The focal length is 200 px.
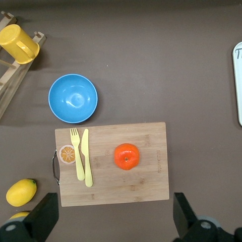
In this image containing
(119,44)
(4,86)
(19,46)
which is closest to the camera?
(19,46)

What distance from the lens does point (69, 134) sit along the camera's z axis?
58.3 centimetres

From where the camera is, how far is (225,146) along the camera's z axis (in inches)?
23.24

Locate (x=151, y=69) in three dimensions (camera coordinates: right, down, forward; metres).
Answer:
(0.092, -0.156, 0.588)

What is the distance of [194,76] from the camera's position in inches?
23.06

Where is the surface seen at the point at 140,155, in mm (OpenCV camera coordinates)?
(58, 105, 582)

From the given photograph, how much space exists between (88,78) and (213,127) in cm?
41.0

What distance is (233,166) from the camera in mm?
592

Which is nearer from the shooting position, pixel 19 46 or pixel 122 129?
pixel 19 46

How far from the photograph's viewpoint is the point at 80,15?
0.586m

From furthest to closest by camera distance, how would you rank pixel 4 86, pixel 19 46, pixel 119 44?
pixel 119 44
pixel 4 86
pixel 19 46

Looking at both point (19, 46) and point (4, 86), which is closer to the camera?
point (19, 46)

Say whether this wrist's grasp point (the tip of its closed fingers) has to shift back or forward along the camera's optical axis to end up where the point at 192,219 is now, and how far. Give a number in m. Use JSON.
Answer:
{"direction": "back", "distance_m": 0.052}

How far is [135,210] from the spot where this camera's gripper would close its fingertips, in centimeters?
48.9

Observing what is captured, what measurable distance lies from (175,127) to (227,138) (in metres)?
0.167

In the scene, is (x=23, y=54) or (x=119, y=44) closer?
(x=23, y=54)

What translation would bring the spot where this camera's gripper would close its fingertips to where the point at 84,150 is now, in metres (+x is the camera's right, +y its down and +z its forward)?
(-0.102, 0.021, 0.416)

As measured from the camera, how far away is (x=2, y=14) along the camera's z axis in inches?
22.08

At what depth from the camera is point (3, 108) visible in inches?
23.16

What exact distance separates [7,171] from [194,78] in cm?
64.0

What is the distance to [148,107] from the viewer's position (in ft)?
1.941

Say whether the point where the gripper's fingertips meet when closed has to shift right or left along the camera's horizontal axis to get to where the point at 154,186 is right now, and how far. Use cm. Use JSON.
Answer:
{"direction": "right", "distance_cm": 10.4}

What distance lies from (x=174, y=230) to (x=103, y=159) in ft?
1.041

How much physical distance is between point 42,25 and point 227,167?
71.2 cm

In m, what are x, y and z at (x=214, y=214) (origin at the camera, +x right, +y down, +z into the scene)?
(0.296, 0.293, 0.597)

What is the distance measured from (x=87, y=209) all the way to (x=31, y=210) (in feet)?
0.577

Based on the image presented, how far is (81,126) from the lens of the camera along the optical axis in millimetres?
596
